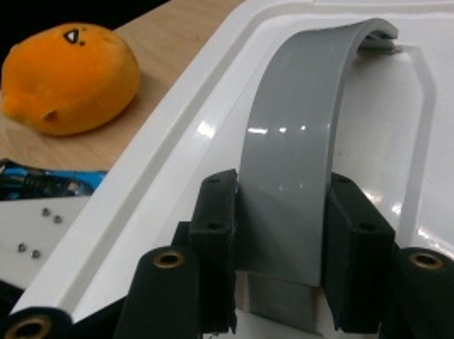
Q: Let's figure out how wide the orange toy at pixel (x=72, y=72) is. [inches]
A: 5.7 inches
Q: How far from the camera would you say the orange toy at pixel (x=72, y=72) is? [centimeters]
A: 36.6 centimeters
